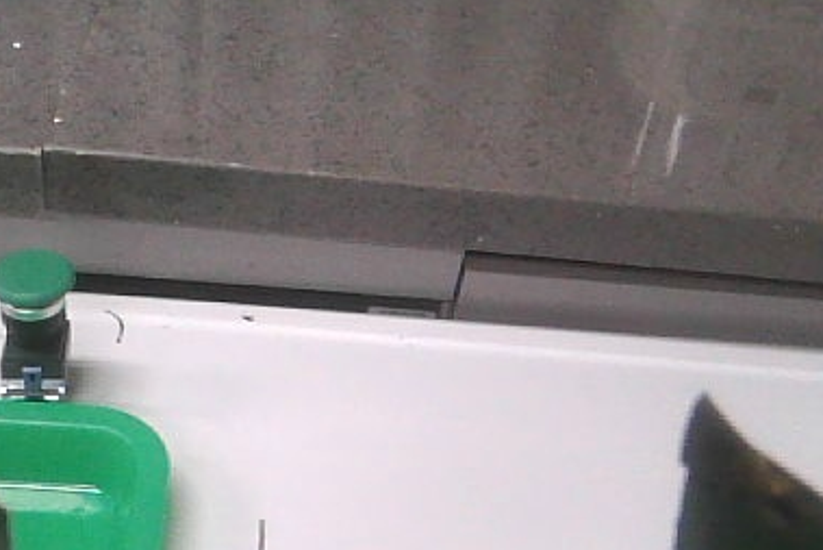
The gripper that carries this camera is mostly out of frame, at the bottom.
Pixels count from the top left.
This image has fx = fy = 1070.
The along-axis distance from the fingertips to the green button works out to 34.7 centimetres.
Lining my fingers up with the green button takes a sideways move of 13.3 centimetres to the left.
